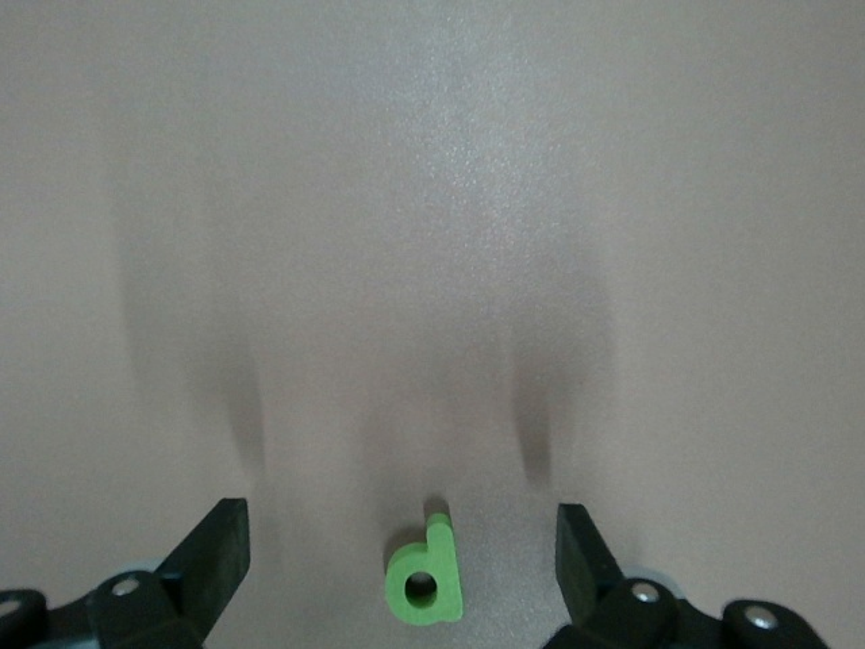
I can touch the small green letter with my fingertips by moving 0.6cm to the right, 2.7cm down and 0.4cm forward.
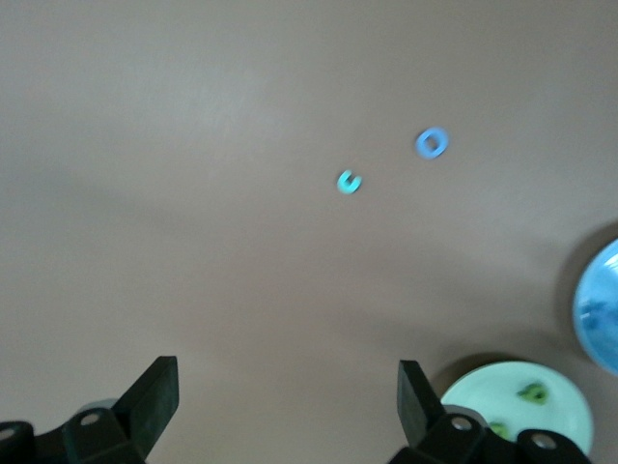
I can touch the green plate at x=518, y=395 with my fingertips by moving 27.8cm to the right, 17.3cm down and 30.5cm forward.
